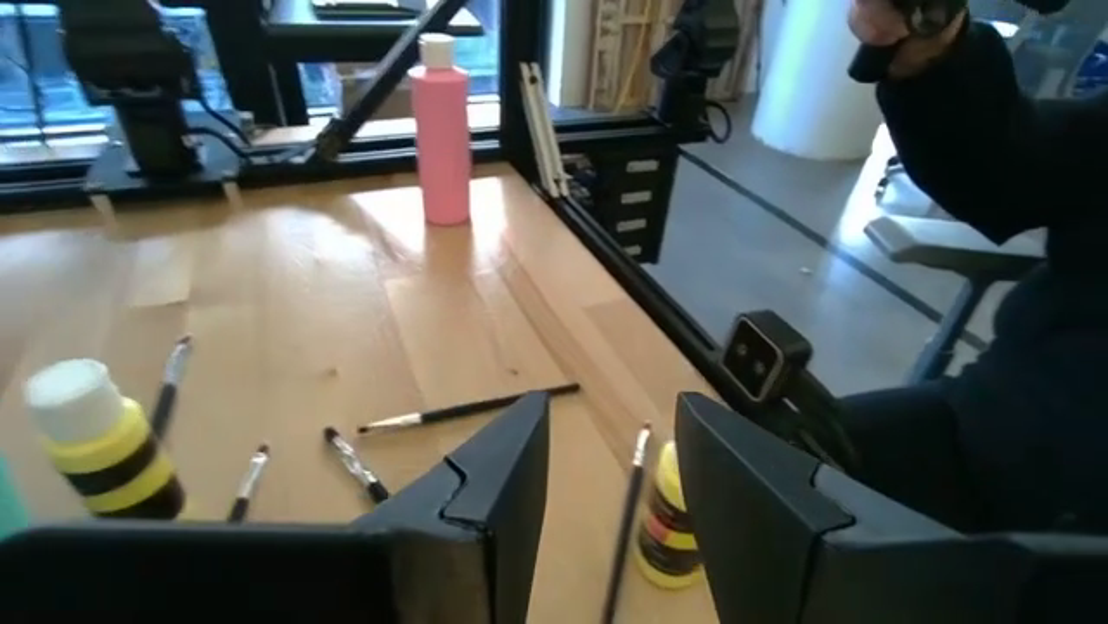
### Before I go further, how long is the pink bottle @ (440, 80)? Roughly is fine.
approx. 7 inches

